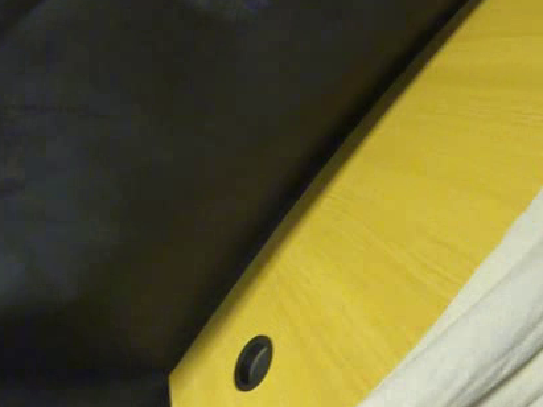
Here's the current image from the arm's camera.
how far point (x=24, y=401) from the black cloth wall near (x=28, y=216)
(Unit: cm) A rough figure will do. Return JSON.
Answer:
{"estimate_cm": 22}
Where along the depth axis is the black cloth wall near (x=28, y=216), counting from the camera? (Unit: cm) A rough figure will do. Return JSON.
Answer:
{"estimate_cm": 31}
Where along the depth axis is point (x=317, y=115), counting from the camera? (Unit: cm) A rough figure will do. Return JSON.
Answer:
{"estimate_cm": 41}
What's the z-distance of point (x=24, y=401) from the camera? (Unit: cm) A rough figure will do. Return JSON.
Answer:
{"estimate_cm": 33}
Quick one: depth of point (x=476, y=72)? (Unit: cm) A rough figure will do. Return JSON.
Answer:
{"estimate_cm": 33}
